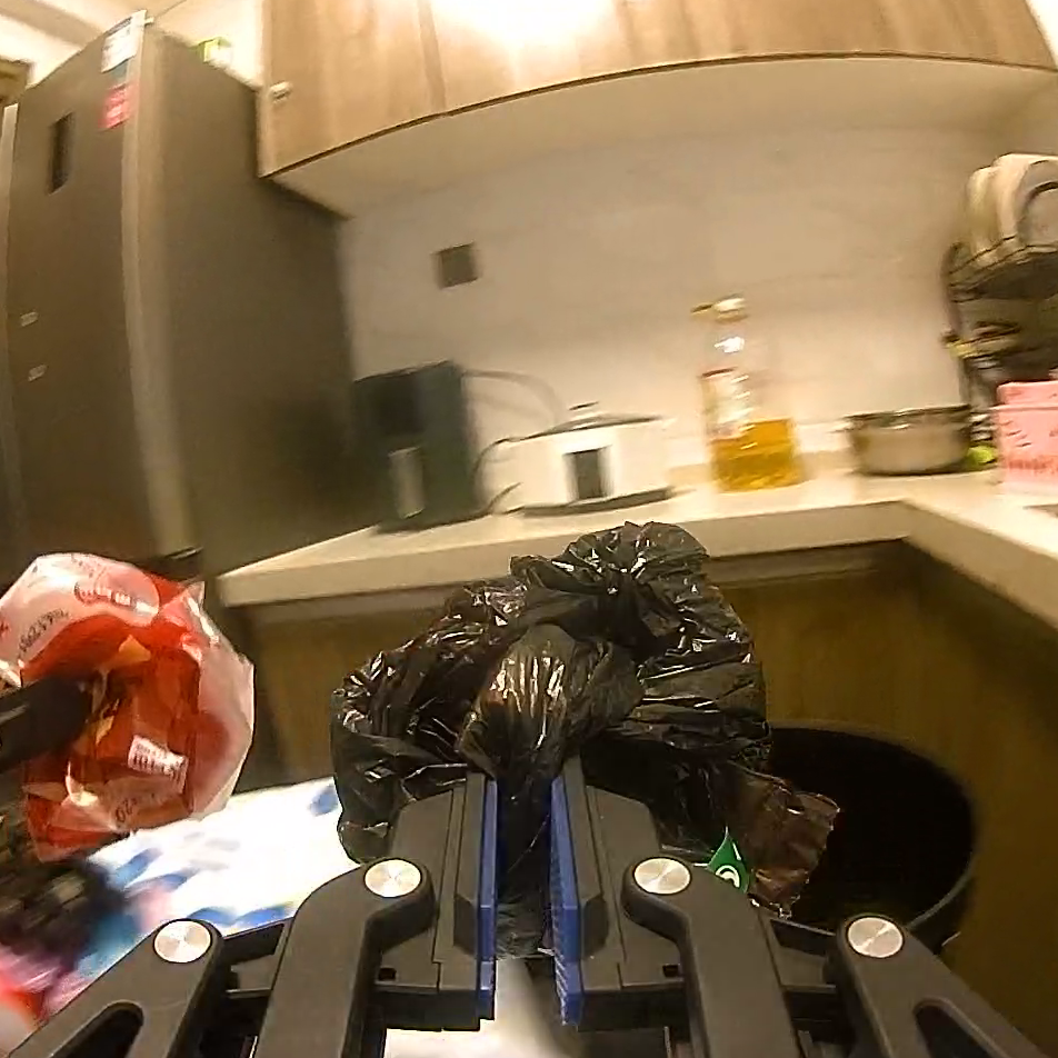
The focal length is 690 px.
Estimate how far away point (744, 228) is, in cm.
121.9
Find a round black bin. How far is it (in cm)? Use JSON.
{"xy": [898, 858], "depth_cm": 33.4}
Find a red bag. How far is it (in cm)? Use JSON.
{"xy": [163, 747], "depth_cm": 15.0}
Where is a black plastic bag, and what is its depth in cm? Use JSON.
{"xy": [608, 647], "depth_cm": 13.6}
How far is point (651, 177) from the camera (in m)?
1.240
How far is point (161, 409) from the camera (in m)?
0.887
